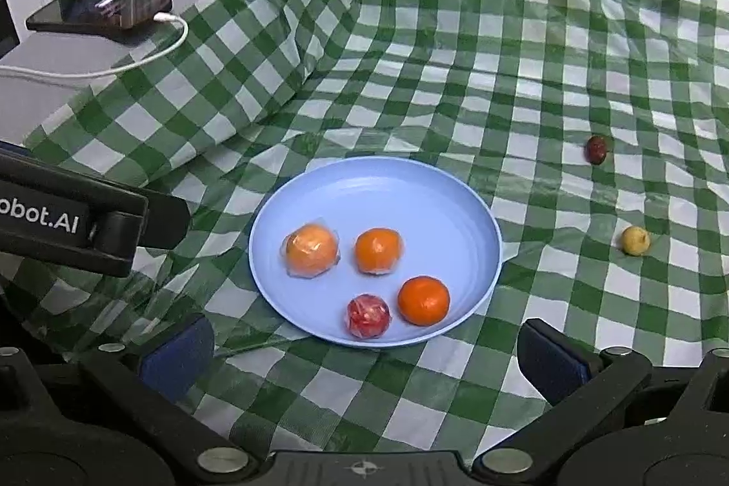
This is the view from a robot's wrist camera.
Is the width of the red fruit at pixel [368, 317] larger than 10 millimetres?
A) Yes B) No
A

To be placed on the red fruit at pixel [368, 317], does the blue plate at pixel [447, 227] have to go down or up in the frame?
A) up B) down
B

